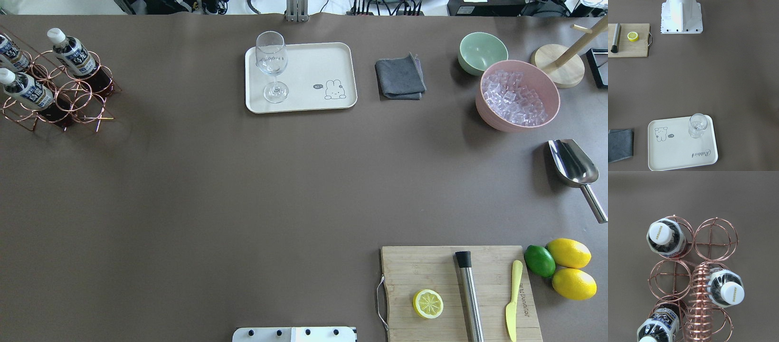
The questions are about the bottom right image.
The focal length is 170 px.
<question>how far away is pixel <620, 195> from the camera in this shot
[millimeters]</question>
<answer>449 mm</answer>
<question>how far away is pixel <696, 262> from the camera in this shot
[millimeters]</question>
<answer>454 mm</answer>
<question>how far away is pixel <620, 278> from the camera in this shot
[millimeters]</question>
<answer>453 mm</answer>
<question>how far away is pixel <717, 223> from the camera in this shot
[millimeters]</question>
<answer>453 mm</answer>
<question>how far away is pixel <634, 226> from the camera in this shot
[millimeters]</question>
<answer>451 mm</answer>
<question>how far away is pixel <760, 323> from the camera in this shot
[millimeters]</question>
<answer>456 mm</answer>
